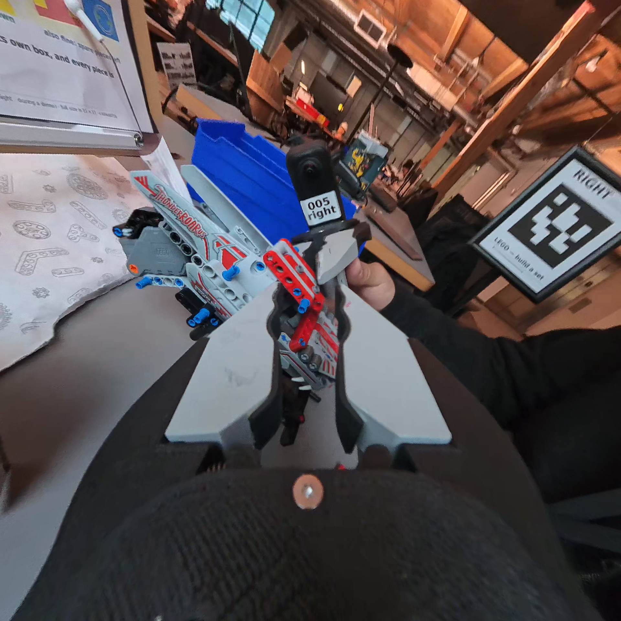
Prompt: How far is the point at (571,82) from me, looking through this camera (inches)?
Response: 149.9

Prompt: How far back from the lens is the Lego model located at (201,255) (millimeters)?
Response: 144

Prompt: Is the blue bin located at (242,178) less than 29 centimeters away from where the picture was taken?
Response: No

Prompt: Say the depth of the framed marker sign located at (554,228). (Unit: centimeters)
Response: 66.1

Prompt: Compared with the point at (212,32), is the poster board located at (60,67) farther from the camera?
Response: No

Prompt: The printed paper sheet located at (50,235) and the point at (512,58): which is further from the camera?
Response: point at (512,58)

